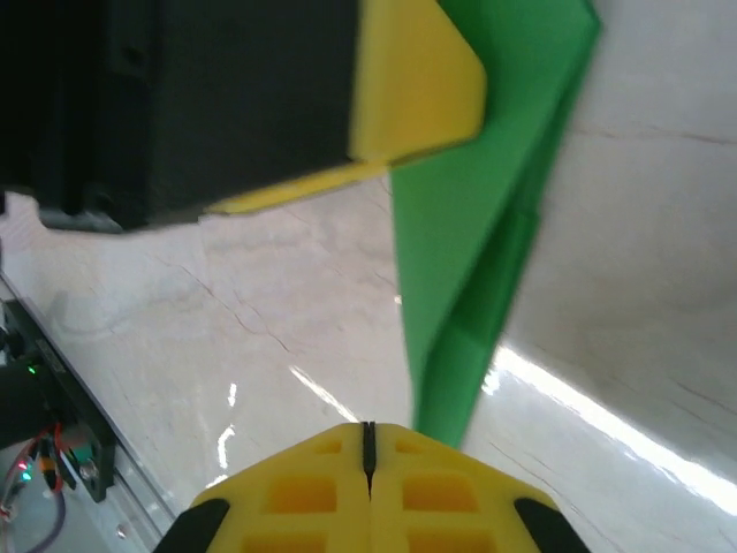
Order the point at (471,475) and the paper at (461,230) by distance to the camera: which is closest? the point at (471,475)
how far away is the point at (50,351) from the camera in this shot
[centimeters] 36.2 cm
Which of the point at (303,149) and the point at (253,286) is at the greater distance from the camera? the point at (253,286)
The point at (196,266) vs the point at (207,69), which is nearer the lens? the point at (207,69)
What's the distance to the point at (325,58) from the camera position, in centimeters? 7.2 cm
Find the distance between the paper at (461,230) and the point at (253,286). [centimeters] 9.4 cm
